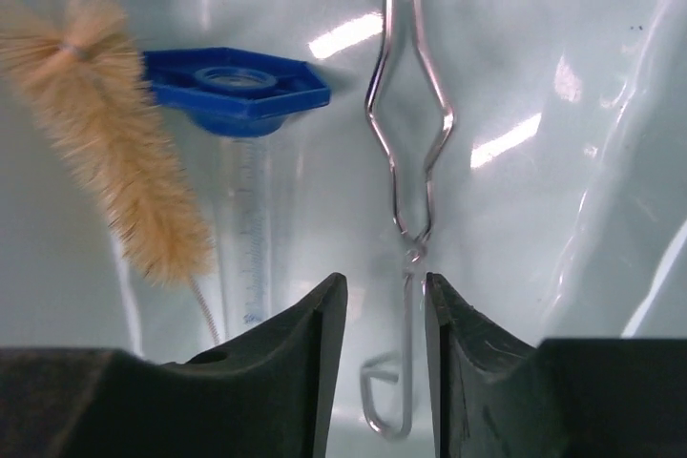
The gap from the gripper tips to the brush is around 104 mm.
